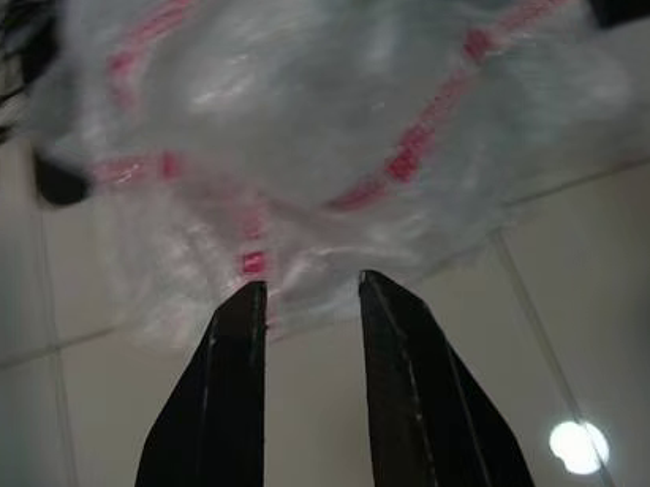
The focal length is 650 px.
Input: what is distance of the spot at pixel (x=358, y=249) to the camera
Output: about 762 mm
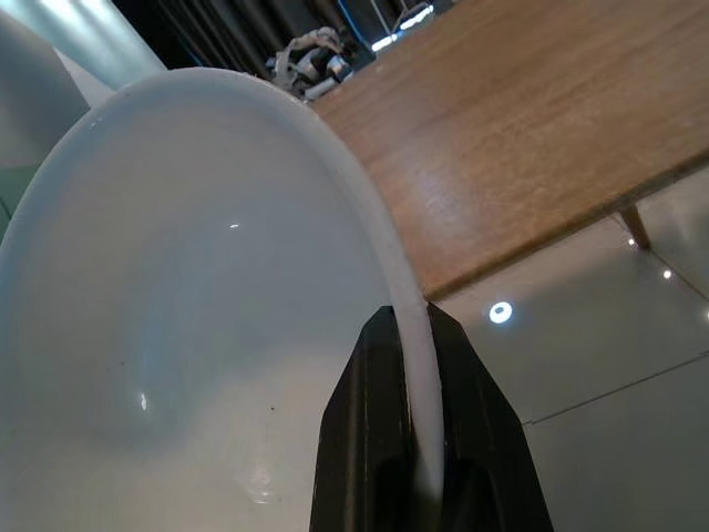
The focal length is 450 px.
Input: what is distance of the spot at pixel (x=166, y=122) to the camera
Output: about 117 mm
